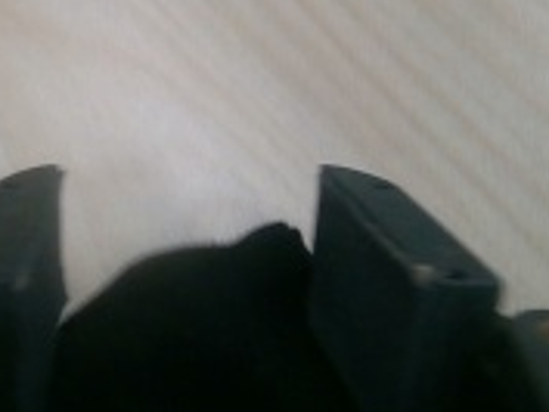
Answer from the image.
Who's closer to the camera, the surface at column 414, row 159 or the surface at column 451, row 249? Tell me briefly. That would be the surface at column 451, row 249.
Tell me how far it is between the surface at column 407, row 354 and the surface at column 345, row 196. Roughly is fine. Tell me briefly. Roughly 0.02 m.
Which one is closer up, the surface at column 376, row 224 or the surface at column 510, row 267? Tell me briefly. The surface at column 376, row 224, by the look of it.
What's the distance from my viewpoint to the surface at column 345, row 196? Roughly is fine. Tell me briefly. About 0.09 m from the camera.
